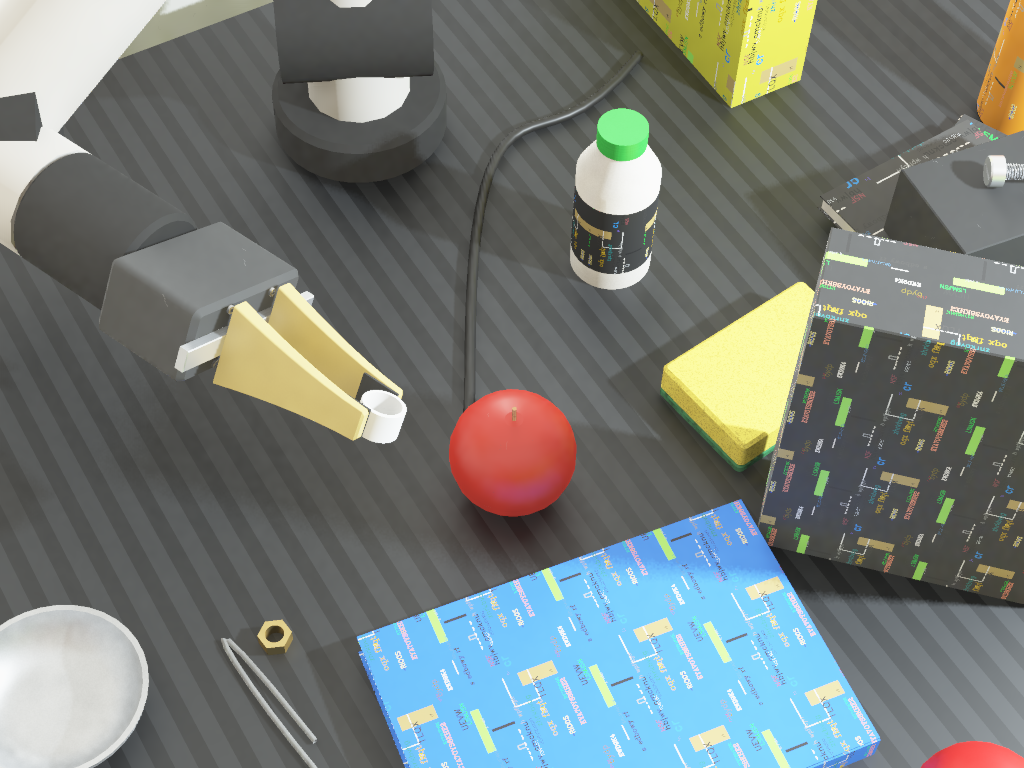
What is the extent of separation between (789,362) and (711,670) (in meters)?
0.205

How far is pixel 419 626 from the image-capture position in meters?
0.910

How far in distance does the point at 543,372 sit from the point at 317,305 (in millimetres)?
148

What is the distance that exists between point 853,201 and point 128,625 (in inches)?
20.38

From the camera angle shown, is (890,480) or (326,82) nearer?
(890,480)

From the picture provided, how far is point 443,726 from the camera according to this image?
877 mm

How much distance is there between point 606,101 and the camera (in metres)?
1.170

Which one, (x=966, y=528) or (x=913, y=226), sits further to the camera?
(x=913, y=226)

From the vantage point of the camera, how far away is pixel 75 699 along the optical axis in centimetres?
89.7

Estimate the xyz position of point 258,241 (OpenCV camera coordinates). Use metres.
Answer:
(-0.161, -0.091, 1.090)

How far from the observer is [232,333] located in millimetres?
863

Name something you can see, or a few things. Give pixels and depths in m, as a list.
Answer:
- nut (272, 629): 0.923 m
- sponge (742, 378): 1.000 m

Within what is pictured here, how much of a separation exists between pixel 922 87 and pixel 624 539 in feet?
1.399

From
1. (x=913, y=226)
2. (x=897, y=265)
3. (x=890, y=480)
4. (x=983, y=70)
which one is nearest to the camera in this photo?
(x=897, y=265)

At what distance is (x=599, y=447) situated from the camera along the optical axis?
1002 millimetres

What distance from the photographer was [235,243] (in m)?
0.913

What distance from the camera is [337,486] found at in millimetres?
983

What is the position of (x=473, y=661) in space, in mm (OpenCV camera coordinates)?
(-20, 146, 899)
